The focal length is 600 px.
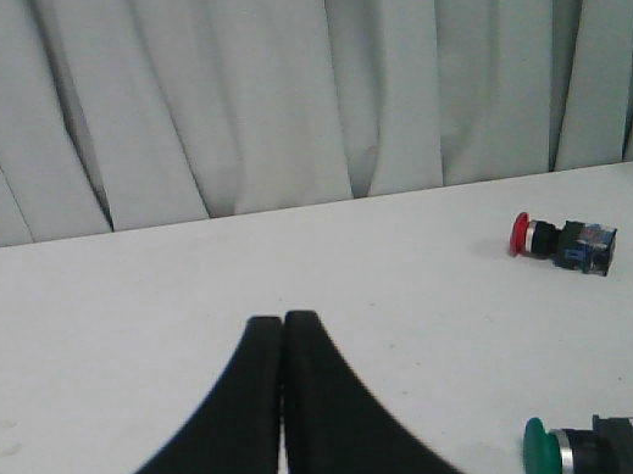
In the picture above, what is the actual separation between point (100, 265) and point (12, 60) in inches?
8.58

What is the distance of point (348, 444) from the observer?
0.072 meters

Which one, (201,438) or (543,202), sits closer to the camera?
(201,438)

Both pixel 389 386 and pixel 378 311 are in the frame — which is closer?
pixel 389 386

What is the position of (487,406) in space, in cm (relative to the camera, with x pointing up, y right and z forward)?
(-10.4, 10.6, 38.5)

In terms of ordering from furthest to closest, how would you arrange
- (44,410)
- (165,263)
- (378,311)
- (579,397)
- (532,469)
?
(165,263) > (378,311) > (44,410) > (579,397) > (532,469)

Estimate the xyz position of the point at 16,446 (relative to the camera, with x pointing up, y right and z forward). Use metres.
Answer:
(-0.138, -0.198, 0.402)

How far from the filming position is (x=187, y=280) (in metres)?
0.564

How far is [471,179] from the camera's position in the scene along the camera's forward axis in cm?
68.1

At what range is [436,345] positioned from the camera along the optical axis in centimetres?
44.2

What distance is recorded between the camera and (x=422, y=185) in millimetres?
678

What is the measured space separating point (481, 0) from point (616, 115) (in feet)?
0.651

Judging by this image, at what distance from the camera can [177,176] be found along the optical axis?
0.639 metres

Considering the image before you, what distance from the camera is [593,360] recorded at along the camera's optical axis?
1.353 ft

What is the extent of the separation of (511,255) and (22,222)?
0.515 m

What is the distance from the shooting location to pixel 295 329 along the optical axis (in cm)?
10.5

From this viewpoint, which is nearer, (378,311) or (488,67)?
(378,311)

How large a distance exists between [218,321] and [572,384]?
0.871 feet

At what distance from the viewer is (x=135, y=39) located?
1.838 ft

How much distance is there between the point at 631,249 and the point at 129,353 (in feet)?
1.405

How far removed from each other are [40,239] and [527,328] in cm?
52.1

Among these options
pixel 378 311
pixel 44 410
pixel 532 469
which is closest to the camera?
pixel 532 469

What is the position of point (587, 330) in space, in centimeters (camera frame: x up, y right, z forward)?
(-6.6, 19.1, 43.9)
